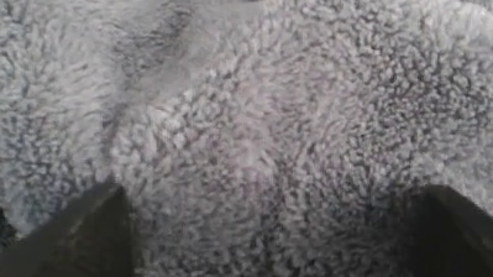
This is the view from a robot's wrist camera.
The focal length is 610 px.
Question: How far ahead of your fingertips is the towel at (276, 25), counting only the way the gripper faces? Round it. Answer in a sentence.
Answer: The approach-axis offset between the TCP and the towel is 2 centimetres.

Question: How do I reposition the tool tip sideways and up or down so it's aimed at the towel? Round it. Answer in a sentence.
Answer: The planar move that aligns the end effector with the towel is 0 centimetres right and 4 centimetres up.

